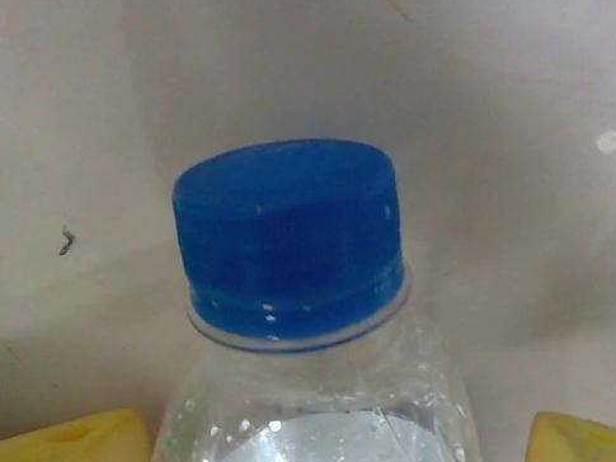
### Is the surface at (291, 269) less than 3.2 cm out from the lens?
Nope

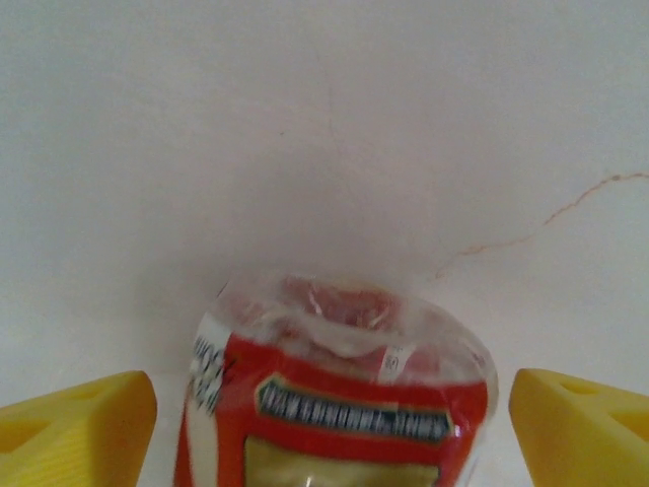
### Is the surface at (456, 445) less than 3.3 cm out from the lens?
Nope

